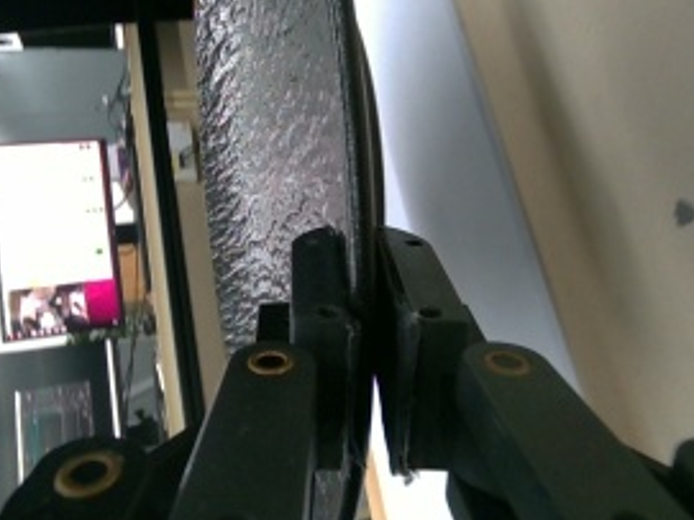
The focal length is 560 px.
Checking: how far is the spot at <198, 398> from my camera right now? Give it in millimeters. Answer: I'd say 990 millimeters.
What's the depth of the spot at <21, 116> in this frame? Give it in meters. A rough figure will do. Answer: It's roughly 3.20 meters from the lens.
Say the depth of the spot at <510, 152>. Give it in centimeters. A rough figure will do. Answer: The spot at <510, 152> sits about 18 centimeters away.
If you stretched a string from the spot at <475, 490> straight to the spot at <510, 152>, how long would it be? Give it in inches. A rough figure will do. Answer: It comes to 5 inches.
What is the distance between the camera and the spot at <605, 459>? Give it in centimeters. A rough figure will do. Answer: Depth: 6 centimeters.
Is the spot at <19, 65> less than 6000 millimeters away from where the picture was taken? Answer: yes
